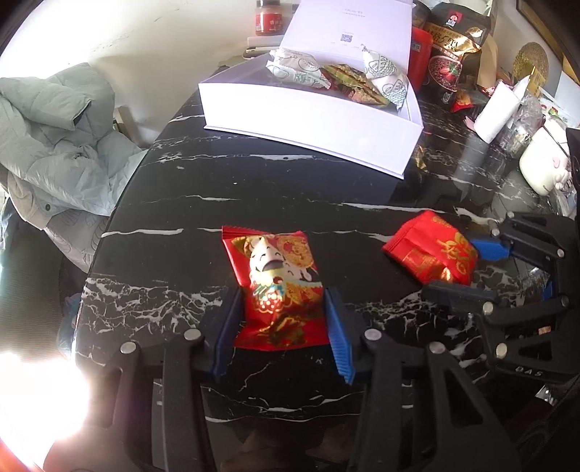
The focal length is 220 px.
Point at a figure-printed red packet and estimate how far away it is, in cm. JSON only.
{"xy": [276, 272], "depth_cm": 10.5}
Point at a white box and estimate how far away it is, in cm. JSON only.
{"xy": [244, 99], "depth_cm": 18.6}
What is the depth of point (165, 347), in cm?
6.9
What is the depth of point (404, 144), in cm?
16.0
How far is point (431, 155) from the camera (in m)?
0.216
